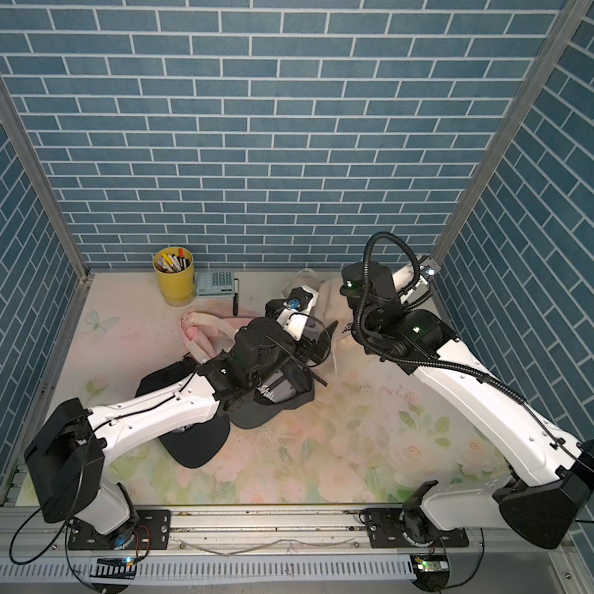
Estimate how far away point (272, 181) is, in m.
1.009
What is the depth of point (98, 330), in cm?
107.9
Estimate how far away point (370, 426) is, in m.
0.903
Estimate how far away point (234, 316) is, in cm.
111.5
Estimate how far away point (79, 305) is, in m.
1.170
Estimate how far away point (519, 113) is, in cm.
85.5
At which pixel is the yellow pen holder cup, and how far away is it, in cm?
(173, 266), 109.7 cm
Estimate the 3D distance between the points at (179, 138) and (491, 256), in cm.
87.9
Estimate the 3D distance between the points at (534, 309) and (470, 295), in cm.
24.0
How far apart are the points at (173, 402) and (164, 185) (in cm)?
70.8
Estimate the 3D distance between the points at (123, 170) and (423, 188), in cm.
84.2
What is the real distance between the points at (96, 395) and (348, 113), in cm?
94.6
